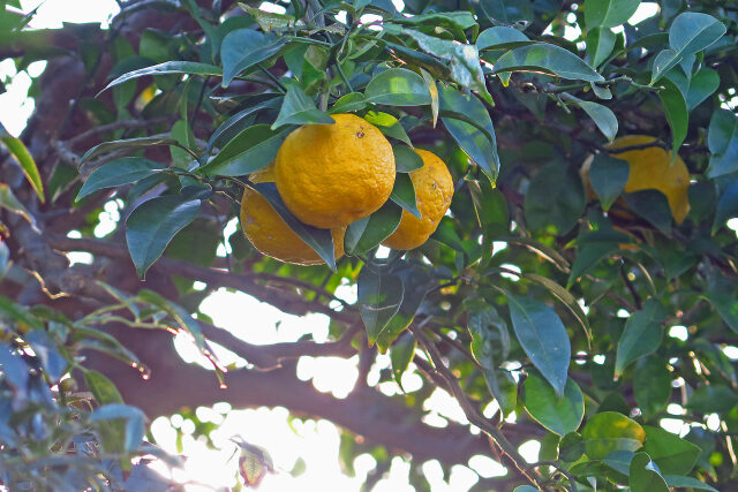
(1) What depth does the camera see the ripe yellow citrus fruit at 334,172 at? Use mm. Leave out the unit.
Solution: 710
(2) Quick check: the ripe yellow citrus fruit at 334,172 wider than 100 mm?
Solution: No
(3) Can you tell how far the green leaf at 168,70 is from the camera? Use mm. Leave out the unit.
Solution: 729
(4) how long is the green leaf at 168,70
Use mm. Leave out the unit.
Solution: 72
